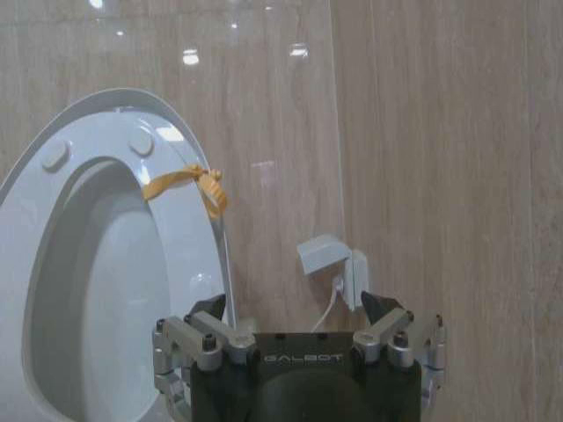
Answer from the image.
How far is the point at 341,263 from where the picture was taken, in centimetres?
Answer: 67.4
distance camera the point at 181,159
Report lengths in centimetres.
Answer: 42.2
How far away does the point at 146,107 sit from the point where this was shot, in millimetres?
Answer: 475
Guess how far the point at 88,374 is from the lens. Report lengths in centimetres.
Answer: 44.8
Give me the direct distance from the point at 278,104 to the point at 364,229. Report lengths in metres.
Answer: 0.324
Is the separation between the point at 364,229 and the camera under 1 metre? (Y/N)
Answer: Y.
